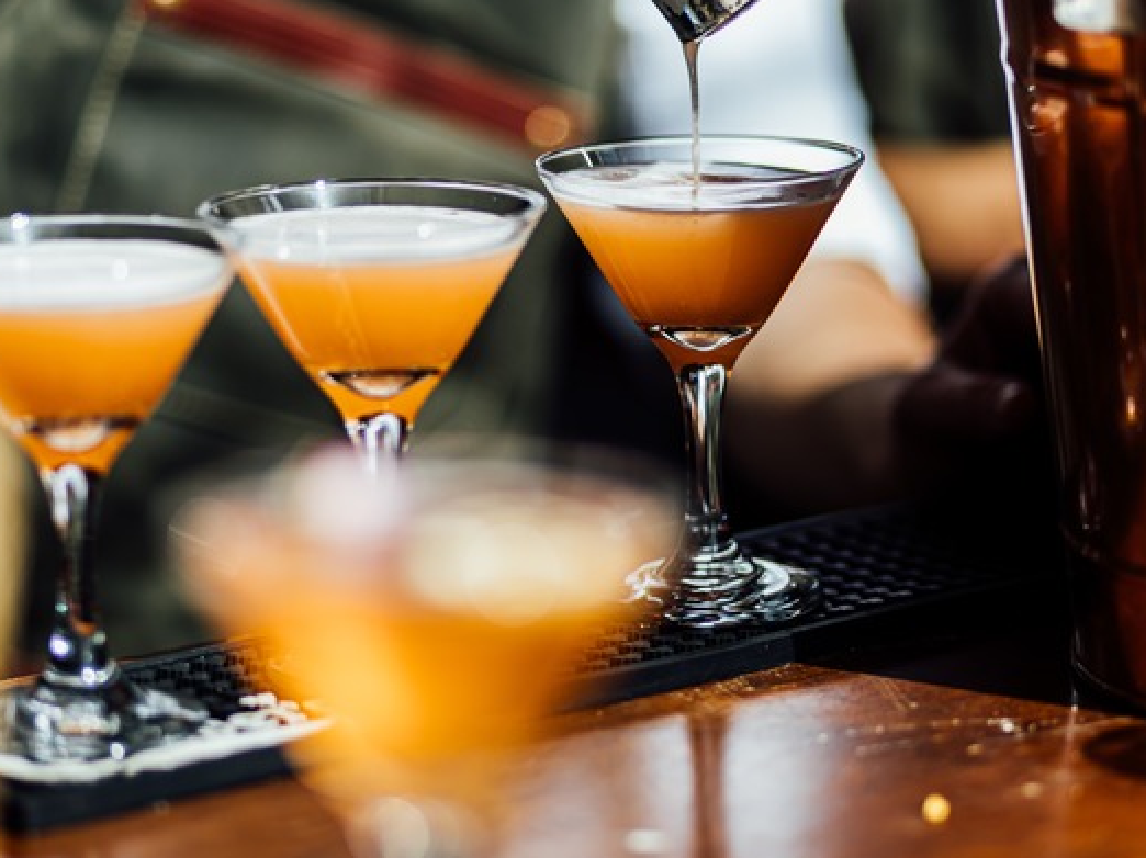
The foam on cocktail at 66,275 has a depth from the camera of 94.3 cm.
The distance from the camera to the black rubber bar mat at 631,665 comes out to 98.1 cm.
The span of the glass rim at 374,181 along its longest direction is 10.7 cm.
